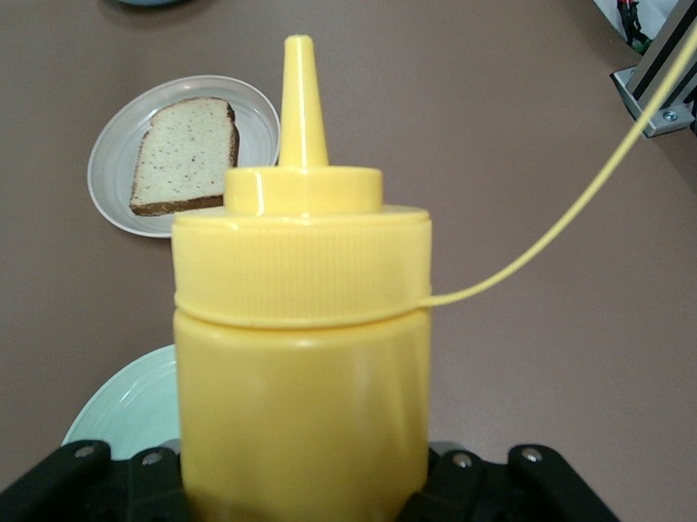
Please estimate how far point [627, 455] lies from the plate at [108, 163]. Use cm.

52.1 centimeters

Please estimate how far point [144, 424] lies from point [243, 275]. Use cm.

31.0 centimeters

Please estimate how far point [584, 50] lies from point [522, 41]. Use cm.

6.5 centimeters

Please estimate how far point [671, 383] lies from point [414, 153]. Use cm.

28.4 centimeters

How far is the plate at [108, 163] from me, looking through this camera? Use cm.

42.9 centimeters

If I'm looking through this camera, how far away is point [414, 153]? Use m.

0.416 meters

